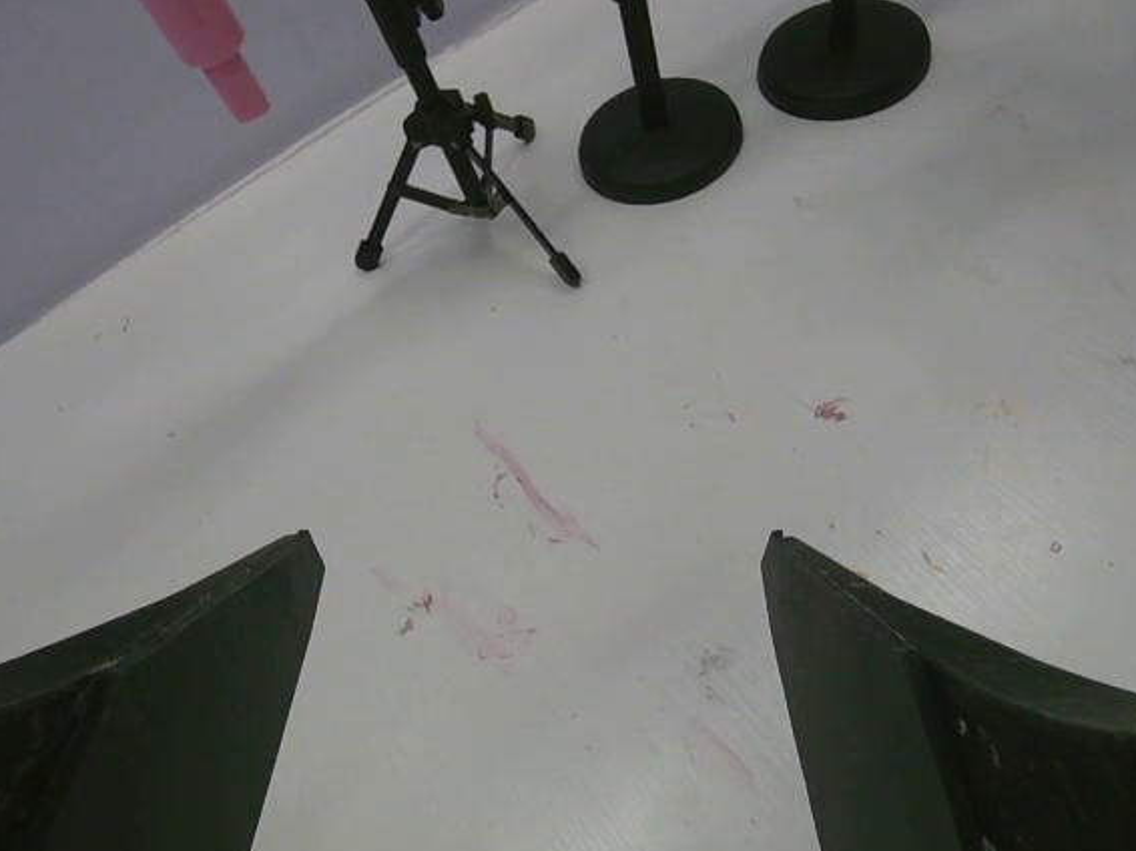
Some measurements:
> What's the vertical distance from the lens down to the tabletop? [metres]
0.356 m.
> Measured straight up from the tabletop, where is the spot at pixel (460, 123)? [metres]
0.087 m.
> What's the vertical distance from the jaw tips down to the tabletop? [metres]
0.224 m.
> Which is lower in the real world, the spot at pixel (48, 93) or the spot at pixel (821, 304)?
The spot at pixel (821, 304).
